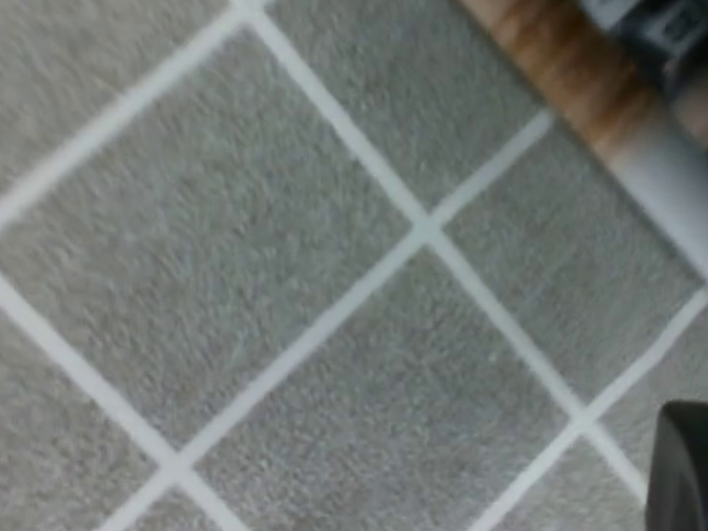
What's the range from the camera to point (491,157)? 13.0 centimetres
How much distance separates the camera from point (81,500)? 11.9 centimetres
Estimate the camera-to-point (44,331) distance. 11.5 centimetres
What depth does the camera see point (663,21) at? 11.4 centimetres
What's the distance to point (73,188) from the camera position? 11.4 centimetres
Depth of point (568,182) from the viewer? 13.4 centimetres
